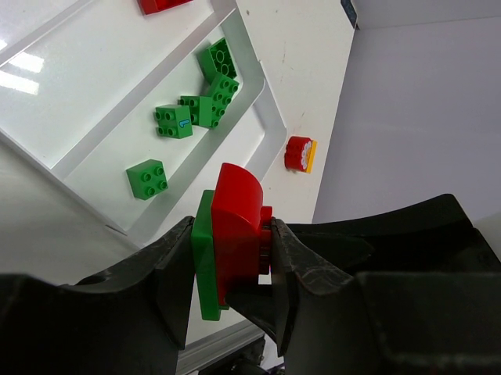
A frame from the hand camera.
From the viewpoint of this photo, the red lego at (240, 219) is 5 in away.
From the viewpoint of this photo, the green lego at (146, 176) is 12 in away.
